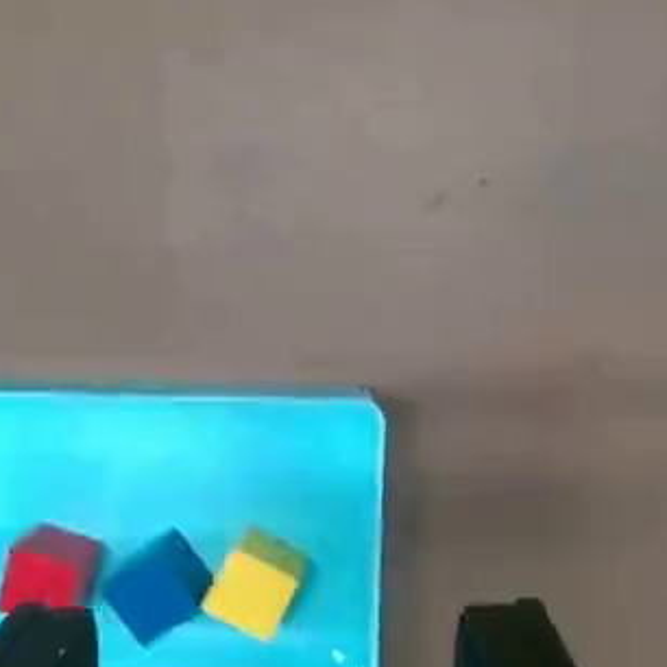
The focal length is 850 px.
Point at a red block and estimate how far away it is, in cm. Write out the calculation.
Location: (51, 567)
Edges: (6, 563), (89, 581)
Span in pixels = sqrt((89 - 6)**2 + (581 - 563)**2) = 85 px
Real span ~ 5.5 cm
Depth = focal length * real span / span in pixels = 850 * 5.5 / 85 = 55.0 cm
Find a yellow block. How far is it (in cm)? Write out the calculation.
Location: (249, 596)
Edges: (234, 627), (277, 541)
Span in pixels = sqrt((277 - 234)**2 + (627 - 541)**2) = 96 px
Real span ~ 6.3 cm
Depth = focal length * real span / span in pixels = 850 * 6.3 / 96 = 55.8 cm
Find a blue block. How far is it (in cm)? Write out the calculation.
Location: (158, 589)
Edges: (123, 618), (198, 558)
Span in pixels = sqrt((198 - 123)**2 + (618 - 558)**2) = 96 px
Real span ~ 6.2 cm
Depth = focal length * real span / span in pixels = 850 * 6.2 / 96 = 54.9 cm
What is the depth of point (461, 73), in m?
0.538
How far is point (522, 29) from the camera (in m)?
0.531
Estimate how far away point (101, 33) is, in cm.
55.1
